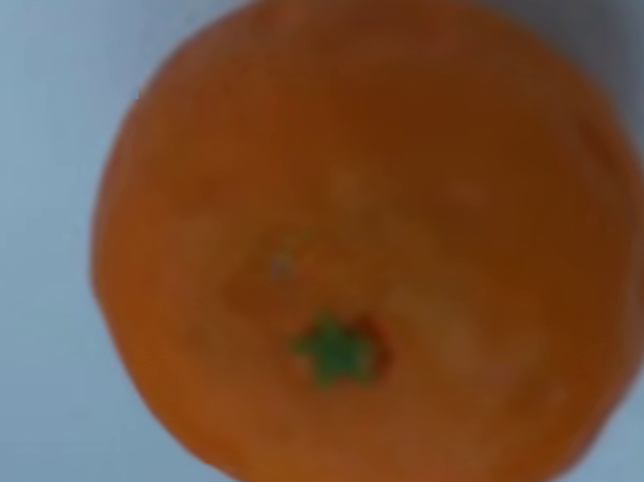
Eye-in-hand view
**Question:** Distance, the spot at pixel 67,77 to the orange fruit @ 373,253?
1) 32.9 cm
2) 7.8 cm
3) 16.0 cm
**Answer:** 2

**Question:** depth from camera for the orange fruit @ 373,253
1) 22.8 cm
2) 14.7 cm
3) 35.3 cm
4) 54.8 cm
**Answer:** 2

**Question:** Quick one: depth of the spot at pixel 230,385?
1) 35.2 cm
2) 52.7 cm
3) 23.5 cm
4) 15.7 cm
**Answer:** 4

